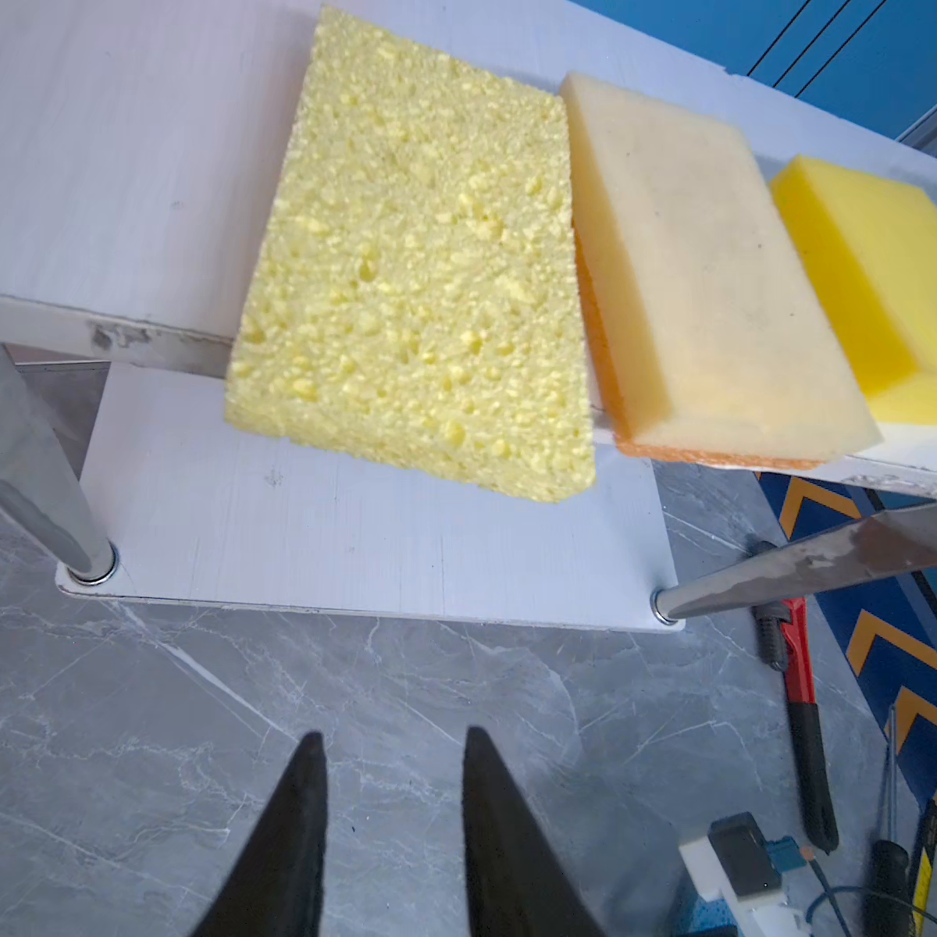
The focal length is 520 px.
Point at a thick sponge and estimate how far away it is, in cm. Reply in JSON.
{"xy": [411, 340], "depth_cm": 10.8}
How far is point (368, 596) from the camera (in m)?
0.39
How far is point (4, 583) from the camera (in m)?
0.38
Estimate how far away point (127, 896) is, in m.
0.33
